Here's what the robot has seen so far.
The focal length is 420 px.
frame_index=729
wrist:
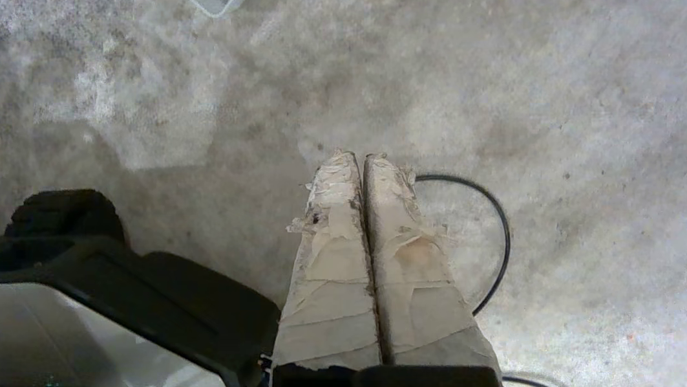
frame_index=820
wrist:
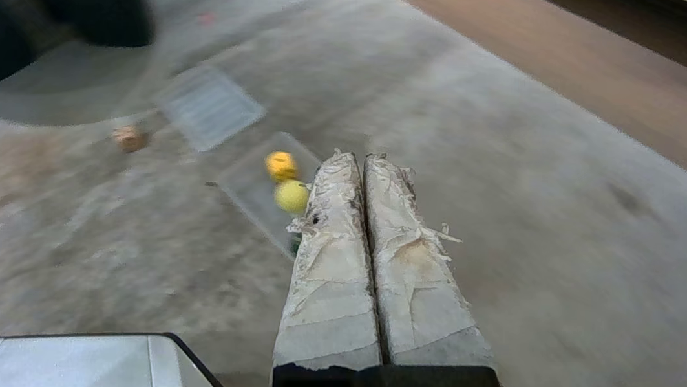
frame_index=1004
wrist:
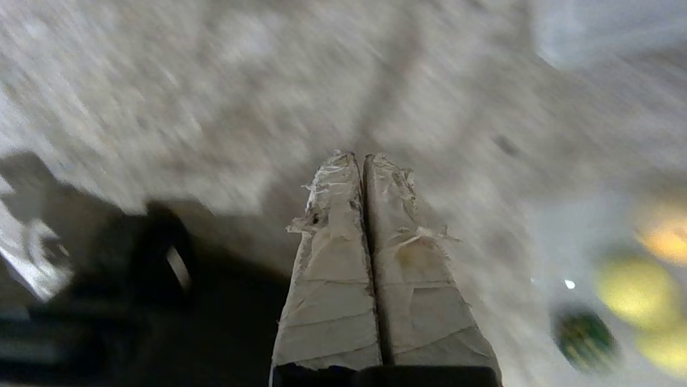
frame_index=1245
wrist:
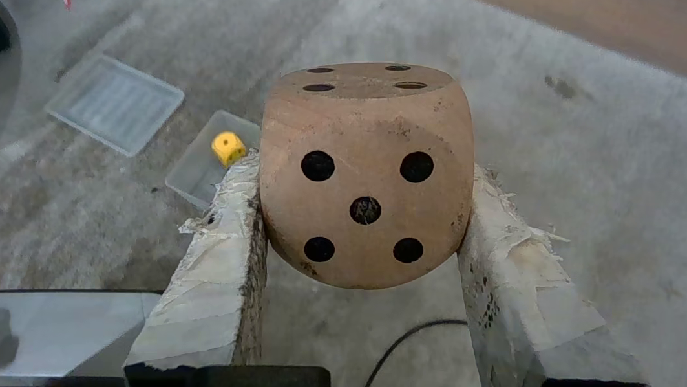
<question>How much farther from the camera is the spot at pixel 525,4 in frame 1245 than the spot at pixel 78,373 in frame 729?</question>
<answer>70.9 centimetres</answer>
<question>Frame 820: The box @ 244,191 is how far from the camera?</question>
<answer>~89.5 centimetres</answer>
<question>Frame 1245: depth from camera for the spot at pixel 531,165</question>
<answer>~81.0 centimetres</answer>
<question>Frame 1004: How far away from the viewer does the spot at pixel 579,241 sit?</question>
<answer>~44.3 centimetres</answer>
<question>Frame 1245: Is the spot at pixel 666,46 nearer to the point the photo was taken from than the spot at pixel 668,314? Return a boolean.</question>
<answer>false</answer>
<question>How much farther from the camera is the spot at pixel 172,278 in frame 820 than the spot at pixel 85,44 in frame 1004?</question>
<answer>38.2 centimetres</answer>
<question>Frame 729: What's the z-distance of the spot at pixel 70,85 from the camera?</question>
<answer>~48.0 centimetres</answer>
